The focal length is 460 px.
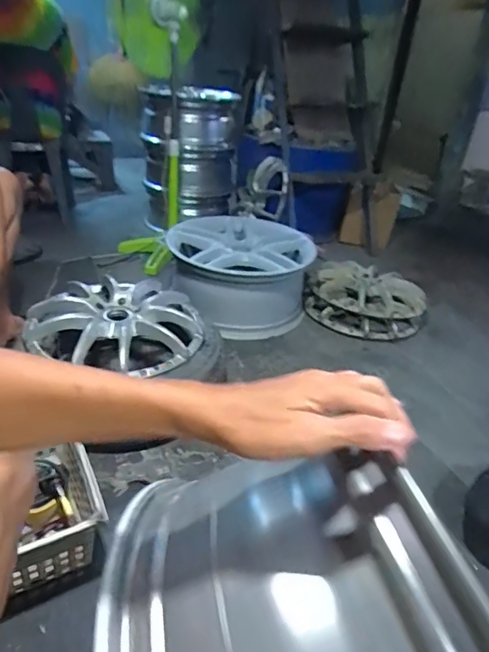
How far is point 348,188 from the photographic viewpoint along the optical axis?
2.199m

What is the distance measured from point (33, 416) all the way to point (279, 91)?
232.9cm

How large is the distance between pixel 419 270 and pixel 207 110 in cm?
124.9

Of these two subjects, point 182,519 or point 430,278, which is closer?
point 182,519

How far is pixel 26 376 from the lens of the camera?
0.300 metres

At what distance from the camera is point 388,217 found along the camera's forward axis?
228.3 centimetres

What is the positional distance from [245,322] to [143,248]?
82.0cm

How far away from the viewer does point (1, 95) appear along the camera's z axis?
6.066 ft

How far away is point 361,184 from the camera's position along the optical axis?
219.6cm

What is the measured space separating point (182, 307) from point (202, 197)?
3.948 feet

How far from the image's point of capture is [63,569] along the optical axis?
30.44 inches

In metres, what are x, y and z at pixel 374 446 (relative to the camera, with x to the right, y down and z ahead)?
(0.081, 0.075, 0.284)

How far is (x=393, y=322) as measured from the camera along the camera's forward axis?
162.0 cm

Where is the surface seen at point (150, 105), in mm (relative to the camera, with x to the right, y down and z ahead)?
(-472, -1103, 2276)

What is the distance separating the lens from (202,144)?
2157mm

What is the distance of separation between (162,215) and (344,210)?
0.901 m

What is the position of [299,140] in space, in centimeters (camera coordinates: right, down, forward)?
(25.5, -86.5, 212.9)

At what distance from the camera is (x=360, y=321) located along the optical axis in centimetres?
165.9

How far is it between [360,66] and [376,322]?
4.457 feet

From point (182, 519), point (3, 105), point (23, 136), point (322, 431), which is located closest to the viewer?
point (322, 431)

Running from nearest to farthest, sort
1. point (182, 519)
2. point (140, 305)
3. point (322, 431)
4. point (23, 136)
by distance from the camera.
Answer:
point (322, 431) < point (182, 519) < point (140, 305) < point (23, 136)

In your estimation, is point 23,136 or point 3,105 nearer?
point 3,105

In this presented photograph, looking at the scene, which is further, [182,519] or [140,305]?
[140,305]
